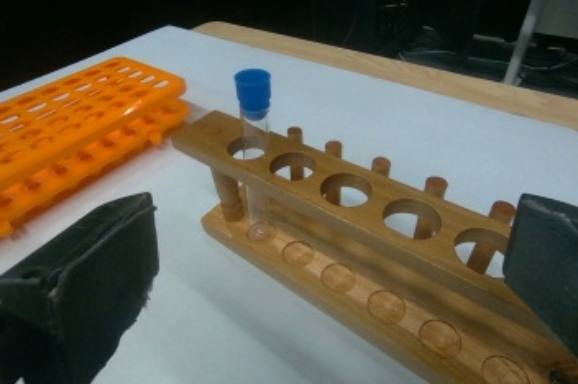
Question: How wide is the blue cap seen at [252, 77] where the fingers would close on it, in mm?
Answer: 15 mm

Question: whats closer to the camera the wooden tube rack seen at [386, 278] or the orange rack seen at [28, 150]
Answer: the wooden tube rack

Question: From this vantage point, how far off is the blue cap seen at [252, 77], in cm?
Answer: 15.9 cm

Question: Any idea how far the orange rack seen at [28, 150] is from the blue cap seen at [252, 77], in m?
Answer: 0.214 m

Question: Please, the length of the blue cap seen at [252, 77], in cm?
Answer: 2.2 cm

